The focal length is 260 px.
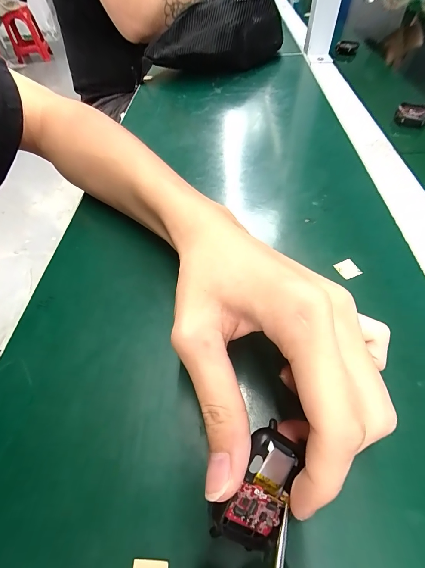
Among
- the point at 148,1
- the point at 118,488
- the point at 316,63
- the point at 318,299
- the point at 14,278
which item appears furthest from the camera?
the point at 14,278

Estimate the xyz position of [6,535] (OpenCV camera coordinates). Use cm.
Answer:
(-9.7, 11.8, 12.4)

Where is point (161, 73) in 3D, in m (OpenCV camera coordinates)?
(-0.089, -0.369, 0.462)

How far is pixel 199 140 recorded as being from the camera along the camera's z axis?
1.100 ft

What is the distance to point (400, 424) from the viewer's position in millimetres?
137

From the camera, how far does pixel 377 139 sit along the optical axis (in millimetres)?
305

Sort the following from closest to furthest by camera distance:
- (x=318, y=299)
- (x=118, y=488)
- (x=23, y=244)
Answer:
(x=318, y=299)
(x=118, y=488)
(x=23, y=244)

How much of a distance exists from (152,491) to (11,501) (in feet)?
0.230

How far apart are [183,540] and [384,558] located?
87mm

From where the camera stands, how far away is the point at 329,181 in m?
0.263

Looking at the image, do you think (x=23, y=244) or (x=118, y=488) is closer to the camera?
(x=118, y=488)

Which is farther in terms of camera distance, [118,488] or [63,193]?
[63,193]

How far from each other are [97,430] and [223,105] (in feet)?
1.404

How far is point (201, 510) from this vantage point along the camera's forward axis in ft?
0.415

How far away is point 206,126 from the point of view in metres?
0.355

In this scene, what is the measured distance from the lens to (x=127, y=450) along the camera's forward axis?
0.455 ft

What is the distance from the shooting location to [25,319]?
0.634 ft

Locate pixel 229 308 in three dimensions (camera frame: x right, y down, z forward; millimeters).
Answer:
(8, 12, 125)

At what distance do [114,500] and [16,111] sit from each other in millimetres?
311

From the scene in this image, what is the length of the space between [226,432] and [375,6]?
1.916 metres

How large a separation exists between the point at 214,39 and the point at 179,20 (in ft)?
0.281

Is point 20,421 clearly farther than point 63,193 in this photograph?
No

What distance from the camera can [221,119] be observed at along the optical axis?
0.354 m
